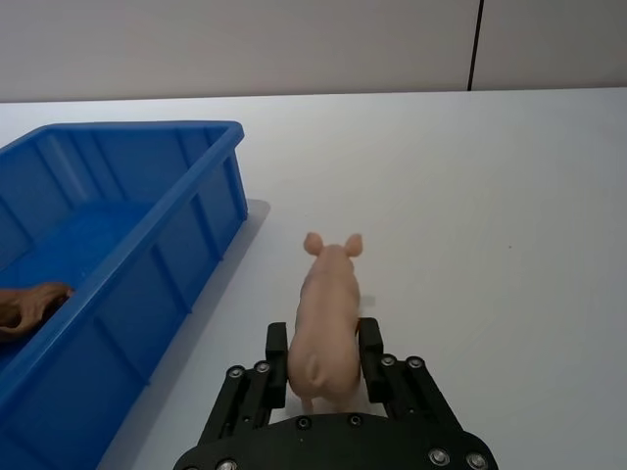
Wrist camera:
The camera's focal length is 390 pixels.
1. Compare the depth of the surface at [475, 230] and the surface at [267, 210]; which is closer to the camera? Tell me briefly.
The surface at [475, 230] is closest.
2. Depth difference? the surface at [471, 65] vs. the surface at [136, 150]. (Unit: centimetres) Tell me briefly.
Roughly 15.4 cm farther from the camera.
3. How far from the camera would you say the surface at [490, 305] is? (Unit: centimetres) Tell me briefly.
Maybe 21.7 cm.
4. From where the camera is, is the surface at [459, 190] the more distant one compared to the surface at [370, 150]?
No.
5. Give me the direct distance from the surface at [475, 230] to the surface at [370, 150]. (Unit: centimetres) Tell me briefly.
The distance is about 14.3 cm.
